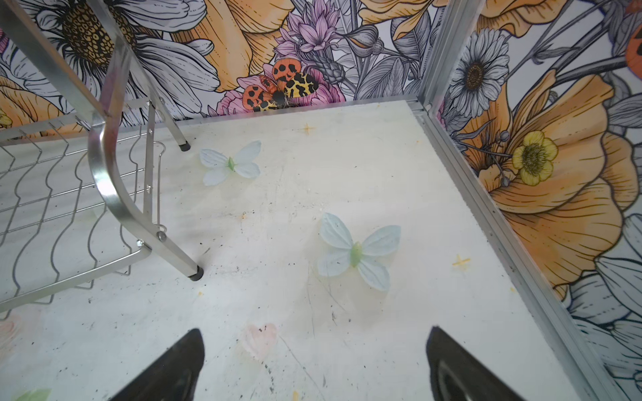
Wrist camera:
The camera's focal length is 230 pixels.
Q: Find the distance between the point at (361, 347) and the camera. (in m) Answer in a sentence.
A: The distance from the camera to the point at (361, 347) is 0.224 meters.
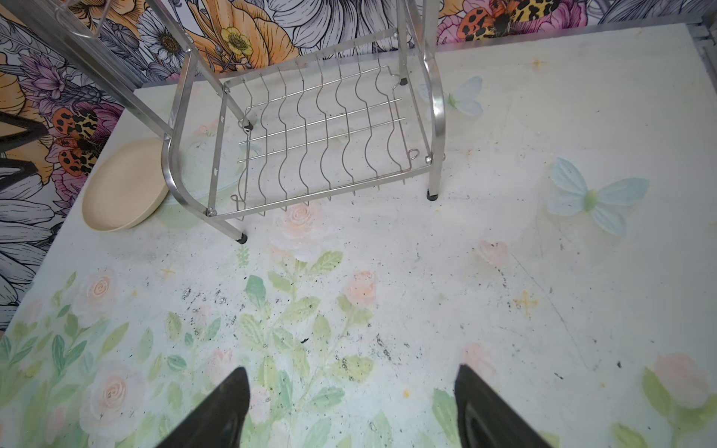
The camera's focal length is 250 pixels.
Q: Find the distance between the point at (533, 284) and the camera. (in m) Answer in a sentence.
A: The distance from the camera to the point at (533, 284) is 0.302 meters.
